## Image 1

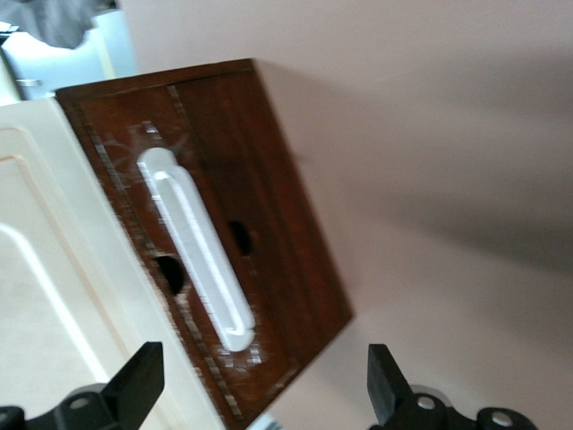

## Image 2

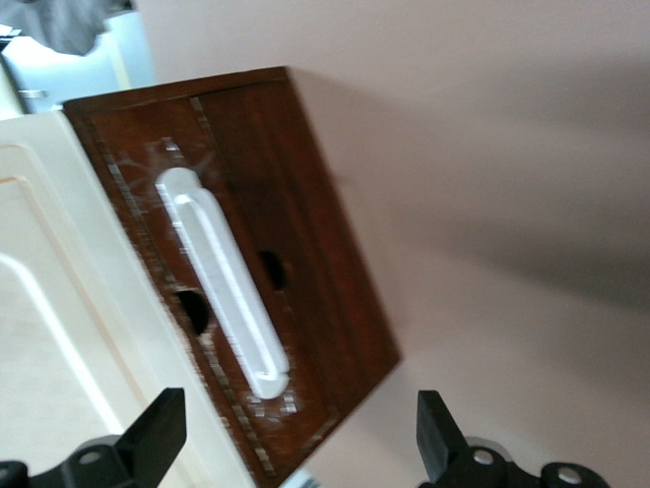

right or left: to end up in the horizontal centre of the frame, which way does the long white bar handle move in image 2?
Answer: right
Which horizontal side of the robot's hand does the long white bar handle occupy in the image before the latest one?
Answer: left
